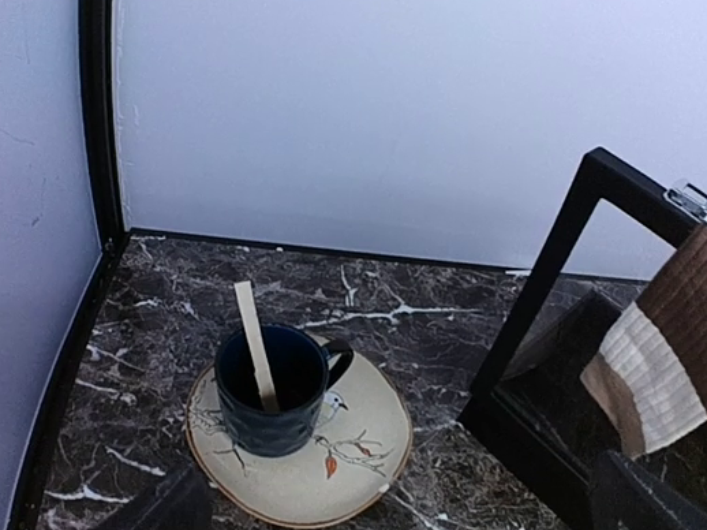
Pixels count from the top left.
Input: Would the gripper's fingertips be short of the beige saucer at (369, 439) after a 400 mm push forward?
[A] No
[B] Yes
Output: A
Input: Where is the beige saucer at (369, 439) relative to the wooden stick at (251, 338) in the image, left or right?
[A] left
[B] right
Output: B
Input: In image coordinates, must the beige saucer at (369, 439) move up or down to reach the wooden stick at (251, 338)?
[A] down
[B] up
Output: B
Input: Is 130 mm forward too far, in the sense that the gripper's fingertips would go past the wooden stick at (251, 338)?
[A] Yes
[B] No
Output: B
